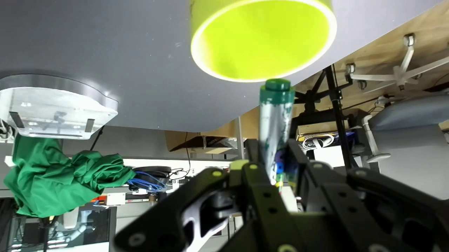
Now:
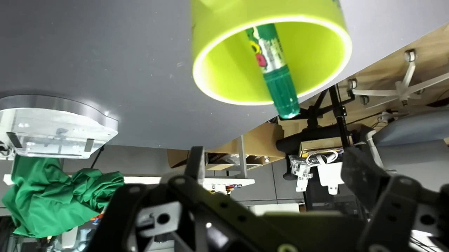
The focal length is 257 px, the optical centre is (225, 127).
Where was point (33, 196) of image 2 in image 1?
[35, 177]
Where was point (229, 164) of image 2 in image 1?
[226, 148]
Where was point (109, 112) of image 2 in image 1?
[109, 92]
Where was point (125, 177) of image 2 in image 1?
[124, 160]
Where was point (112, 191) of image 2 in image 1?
[112, 173]
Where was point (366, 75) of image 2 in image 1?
[364, 60]
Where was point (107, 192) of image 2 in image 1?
[107, 174]
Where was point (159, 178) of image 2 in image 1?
[158, 161]
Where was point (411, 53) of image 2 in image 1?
[410, 37]
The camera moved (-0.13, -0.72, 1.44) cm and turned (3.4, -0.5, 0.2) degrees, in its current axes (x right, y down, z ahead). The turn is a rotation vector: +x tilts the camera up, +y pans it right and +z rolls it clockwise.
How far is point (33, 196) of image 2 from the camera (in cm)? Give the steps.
Same point in image 1: (35, 177)
Lens distortion: small
Corrected for the turn = (35, 177) rotated by (-3.4, 0.5, -0.2) degrees = (36, 193)
Parallax in x = 36 - 33 = 3 px, too small to triangulate
Depth ≈ 109.2 cm
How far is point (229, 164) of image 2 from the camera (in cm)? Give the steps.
Same point in image 1: (226, 148)
Lens distortion: small
Corrected for the turn = (226, 148) rotated by (-3.4, 0.5, -0.2) degrees = (228, 163)
Parallax in x = 228 - 229 = -1 px, too small to triangulate
Depth ≈ 217.9 cm
